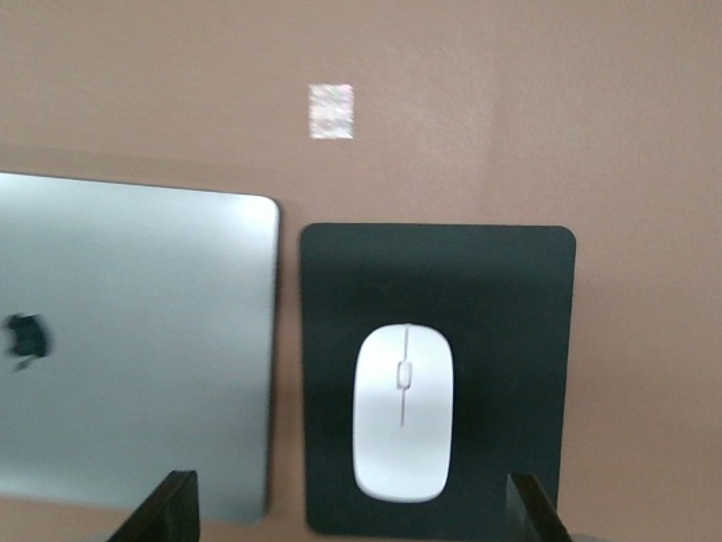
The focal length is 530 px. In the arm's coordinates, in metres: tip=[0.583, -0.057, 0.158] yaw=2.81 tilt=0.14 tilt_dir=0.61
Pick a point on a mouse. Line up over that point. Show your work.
Mouse: pixel (404, 369)
Where the gripper would land: (390, 338)
Offset right in the image ≈ 0.008 m
Offset up in the image ≈ -0.017 m
Image right, in the arm's axes = (cos(yaw), sin(yaw)) = (cos(2.81), sin(2.81)) = (-0.946, 0.326)
Image up, in the arm's axes = (-sin(yaw), cos(yaw)) = (-0.326, -0.946)
Move = offset right * image right + offset up * image up = 0.008 * (-0.946, 0.326) + (-0.017) * (-0.326, -0.946) = (-0.002, 0.019) m
New position = tip + move = (0.583, -0.057) + (-0.002, 0.019) = (0.581, -0.038) m
Distance to move = sqrt((-0.002)^2 + 0.019^2) = 0.019 m
Lined up before the move (within 0.02 m)? 0.019 < 0.02, so yes
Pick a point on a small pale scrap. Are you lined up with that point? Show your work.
Small pale scrap: pixel (330, 115)
Where the gripper would land: (390, 338)
Offset right in the image ≈ -0.034 m
Offset up in the image ≈ 0.131 m
Image right, in the arm's axes = (cos(yaw), sin(yaw)) = (cos(2.81), sin(2.81)) = (-0.946, 0.326)
Image up, in the arm's axes = (-sin(yaw), cos(yaw)) = (-0.326, -0.946)
Move = offset right * image right + offset up * image up = -0.034 * (-0.946, 0.326) + 0.131 * (-0.326, -0.946) = (-0.011, -0.135) m
New position = tip + move = (0.583, -0.057) + (-0.011, -0.135) = (0.572, -0.192) m
Distance to move = sqrt((-0.011)^2 + (-0.135)^2) = 0.135 m
Lined up (within 0.02 m)? 0.135 >= 0.02, so no
